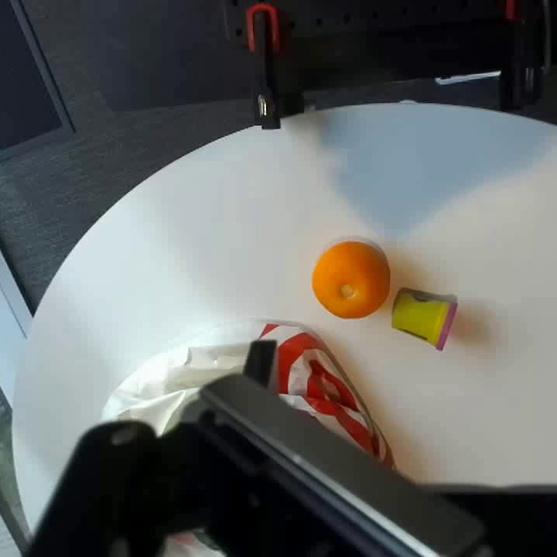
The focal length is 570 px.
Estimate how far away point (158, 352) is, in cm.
66.6
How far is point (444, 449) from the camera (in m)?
0.630
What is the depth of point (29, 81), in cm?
155.6
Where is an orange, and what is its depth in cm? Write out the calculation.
Location: (351, 273)
Edges: (312, 280), (389, 280)
Apparent span = 389 - 312 = 77 px
True span: about 7.5 cm
Distance = focal length * true span / apparent span = 570 * 7.5 / 77 = 55.5 cm
